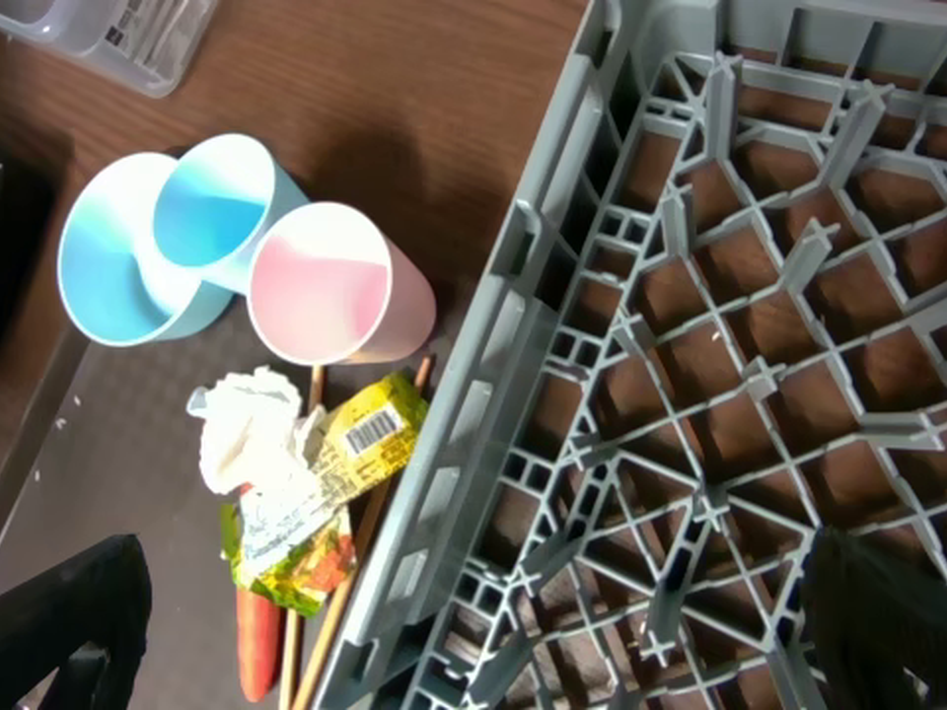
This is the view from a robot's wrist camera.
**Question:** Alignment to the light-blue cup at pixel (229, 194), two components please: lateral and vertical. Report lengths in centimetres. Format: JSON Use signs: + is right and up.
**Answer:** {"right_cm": -14, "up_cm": 0}

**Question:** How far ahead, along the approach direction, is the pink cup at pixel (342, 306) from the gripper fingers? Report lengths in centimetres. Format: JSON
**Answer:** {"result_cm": 25}

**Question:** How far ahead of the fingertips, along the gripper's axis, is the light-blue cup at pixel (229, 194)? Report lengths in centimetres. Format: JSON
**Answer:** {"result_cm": 29}

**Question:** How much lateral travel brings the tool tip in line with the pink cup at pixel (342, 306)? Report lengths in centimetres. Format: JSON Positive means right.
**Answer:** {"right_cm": -7}

